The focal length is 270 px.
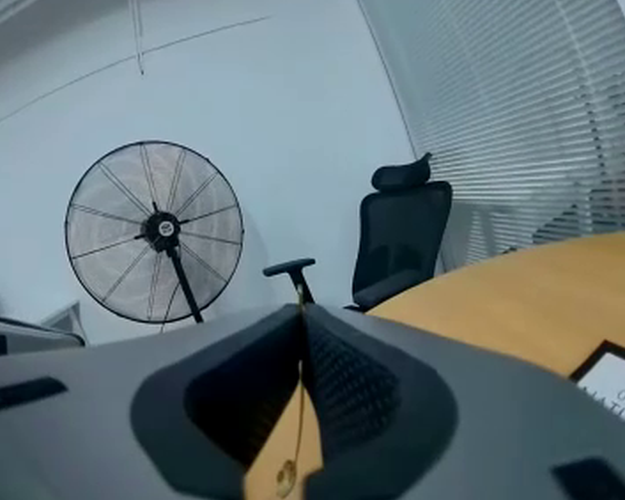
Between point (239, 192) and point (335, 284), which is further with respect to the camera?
point (335, 284)

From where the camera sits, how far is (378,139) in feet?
4.475

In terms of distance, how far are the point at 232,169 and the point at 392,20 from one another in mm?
1111

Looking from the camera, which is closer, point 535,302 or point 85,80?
point 535,302

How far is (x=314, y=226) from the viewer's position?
4.825 feet

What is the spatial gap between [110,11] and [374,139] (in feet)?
6.434

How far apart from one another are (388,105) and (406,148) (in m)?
0.240

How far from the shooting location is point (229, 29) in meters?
1.175

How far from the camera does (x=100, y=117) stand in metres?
1.192

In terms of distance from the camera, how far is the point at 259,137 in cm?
133.7

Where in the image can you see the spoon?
(285, 472)

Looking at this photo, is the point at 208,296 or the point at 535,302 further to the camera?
the point at 208,296

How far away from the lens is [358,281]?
1.289m

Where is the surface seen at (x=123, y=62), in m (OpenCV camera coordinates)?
(-1.175, -1.063, 1.133)

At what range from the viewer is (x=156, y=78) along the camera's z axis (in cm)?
119.0

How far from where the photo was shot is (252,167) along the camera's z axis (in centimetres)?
137.0

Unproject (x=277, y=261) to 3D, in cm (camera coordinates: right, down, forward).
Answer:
(-19.5, 6.7, 150.1)

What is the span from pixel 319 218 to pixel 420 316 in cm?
99.8
